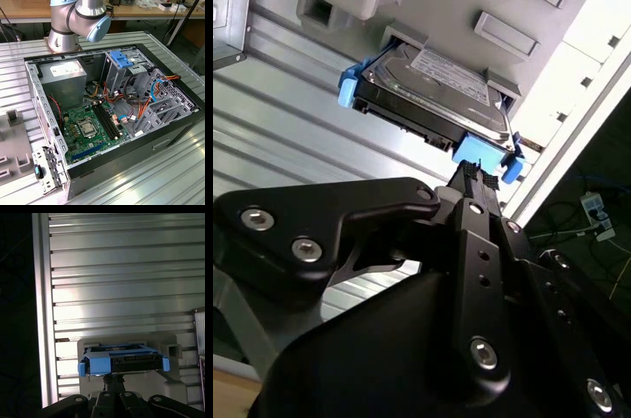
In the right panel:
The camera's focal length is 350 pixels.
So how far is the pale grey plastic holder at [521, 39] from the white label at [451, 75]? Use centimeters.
8.4
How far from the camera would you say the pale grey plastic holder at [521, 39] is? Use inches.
11.8
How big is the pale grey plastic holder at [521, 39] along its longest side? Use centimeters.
5.5
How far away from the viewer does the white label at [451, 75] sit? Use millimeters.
264
